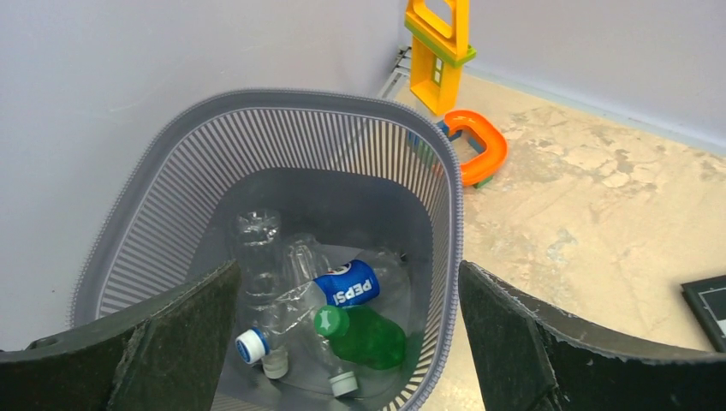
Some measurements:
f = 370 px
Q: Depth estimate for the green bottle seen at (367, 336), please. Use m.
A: ~0.394 meters.
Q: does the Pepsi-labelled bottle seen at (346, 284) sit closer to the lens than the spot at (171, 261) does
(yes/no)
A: No.
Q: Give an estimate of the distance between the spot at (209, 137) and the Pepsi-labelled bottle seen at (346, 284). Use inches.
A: ~8.5 inches.
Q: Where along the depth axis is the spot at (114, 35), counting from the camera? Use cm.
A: ~28.3 centimeters.
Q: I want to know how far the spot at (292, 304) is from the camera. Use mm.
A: ~423 millimeters.
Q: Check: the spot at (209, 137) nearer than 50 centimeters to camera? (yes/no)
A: Yes.
